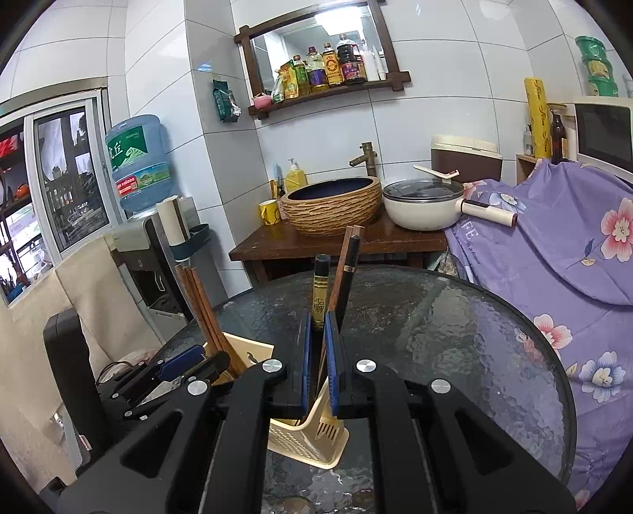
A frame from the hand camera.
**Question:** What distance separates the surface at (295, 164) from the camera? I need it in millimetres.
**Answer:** It's 1123 mm away.

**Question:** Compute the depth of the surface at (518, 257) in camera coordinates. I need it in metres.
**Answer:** I'd estimate 0.496 m.

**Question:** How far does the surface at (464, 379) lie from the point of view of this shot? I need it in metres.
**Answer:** Roughly 0.267 m.

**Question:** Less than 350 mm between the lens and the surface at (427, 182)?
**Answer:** no

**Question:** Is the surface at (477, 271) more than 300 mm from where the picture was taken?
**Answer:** yes

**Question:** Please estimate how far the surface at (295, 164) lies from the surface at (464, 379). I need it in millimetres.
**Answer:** ~1099 mm

